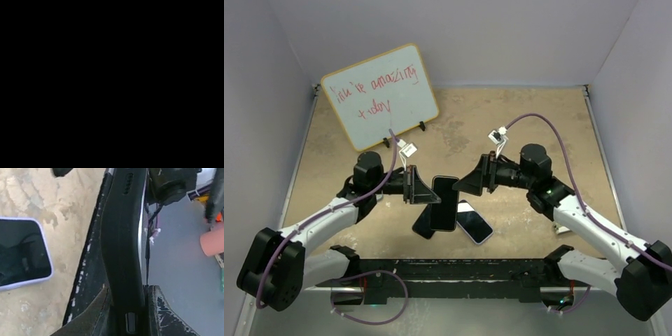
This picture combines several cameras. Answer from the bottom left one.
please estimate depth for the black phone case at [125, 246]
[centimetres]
~8.9 cm
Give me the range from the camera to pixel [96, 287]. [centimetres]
~42.3 cm
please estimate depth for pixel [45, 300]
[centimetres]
~35.4 cm
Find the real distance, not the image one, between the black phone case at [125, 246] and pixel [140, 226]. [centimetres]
~0.8 cm
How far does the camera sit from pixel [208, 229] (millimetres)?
~876 mm
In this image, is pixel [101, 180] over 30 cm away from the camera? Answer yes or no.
yes
